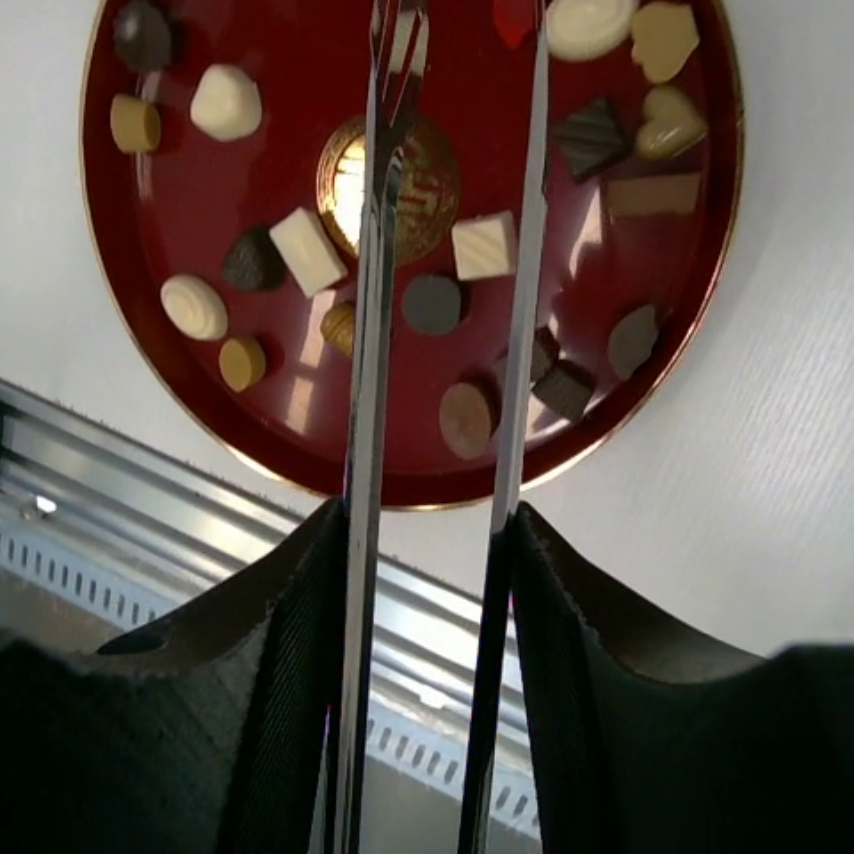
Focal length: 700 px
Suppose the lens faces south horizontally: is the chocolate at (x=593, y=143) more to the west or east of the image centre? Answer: west
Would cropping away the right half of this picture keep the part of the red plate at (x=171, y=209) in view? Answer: yes
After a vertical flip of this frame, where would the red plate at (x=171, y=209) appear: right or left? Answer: left
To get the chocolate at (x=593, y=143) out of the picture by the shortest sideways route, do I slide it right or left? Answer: right
